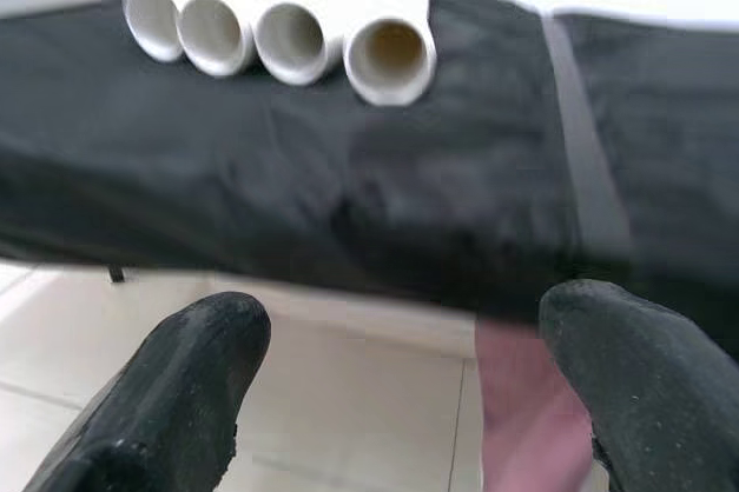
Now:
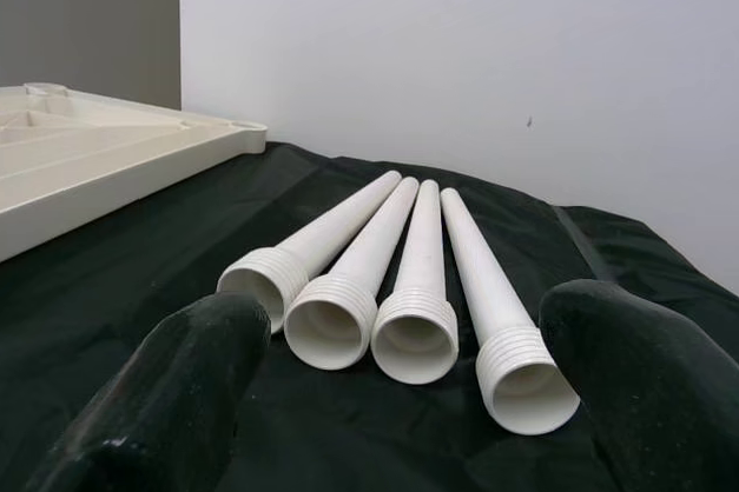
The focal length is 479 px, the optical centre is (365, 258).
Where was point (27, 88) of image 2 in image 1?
out of view
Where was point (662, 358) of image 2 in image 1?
on the gripper
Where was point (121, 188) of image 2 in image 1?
out of view
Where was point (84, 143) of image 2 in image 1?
out of view
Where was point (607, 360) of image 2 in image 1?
on the gripper
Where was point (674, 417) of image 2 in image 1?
on the gripper
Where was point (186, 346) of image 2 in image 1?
on the gripper
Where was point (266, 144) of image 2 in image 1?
out of view
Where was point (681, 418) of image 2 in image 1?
on the gripper
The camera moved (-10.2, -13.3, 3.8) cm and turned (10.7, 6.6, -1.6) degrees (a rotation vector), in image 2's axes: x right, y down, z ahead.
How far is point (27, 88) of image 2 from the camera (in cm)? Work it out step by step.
In image 1: out of view, so can't triangulate
Depth ~ 69.8 cm
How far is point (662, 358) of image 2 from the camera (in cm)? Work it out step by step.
In image 1: it moves with the camera, so can't triangulate
Depth ~ 6.7 cm
